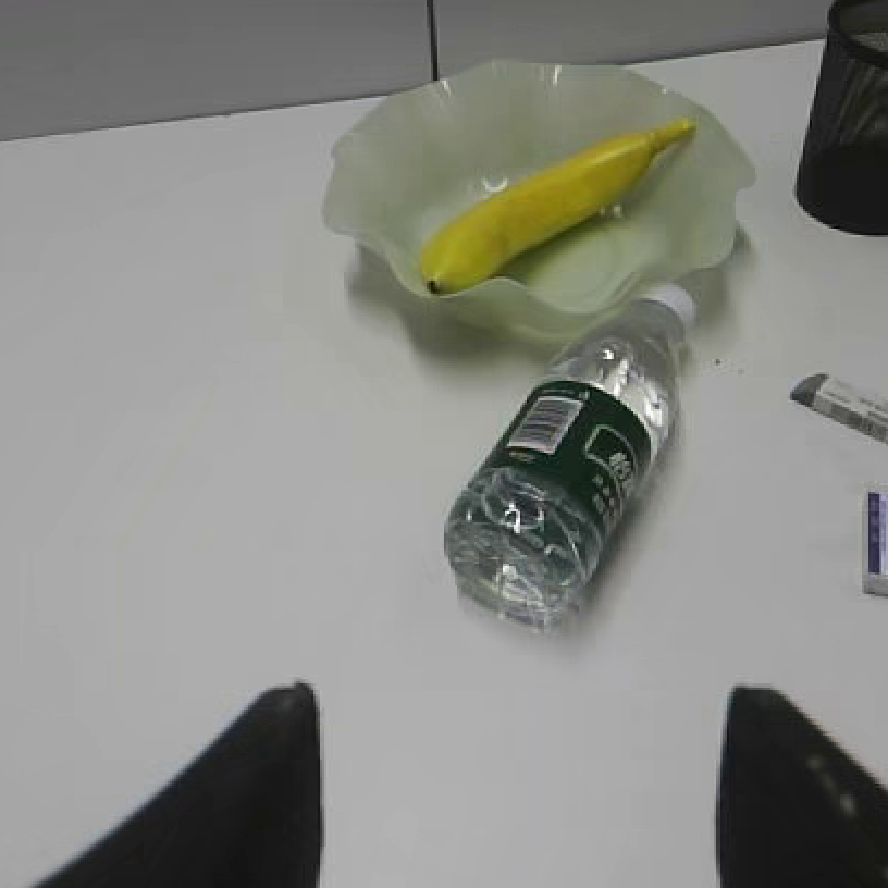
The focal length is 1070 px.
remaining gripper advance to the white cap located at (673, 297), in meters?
Roughly 0.381 m.

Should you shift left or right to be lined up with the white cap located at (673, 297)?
Right.

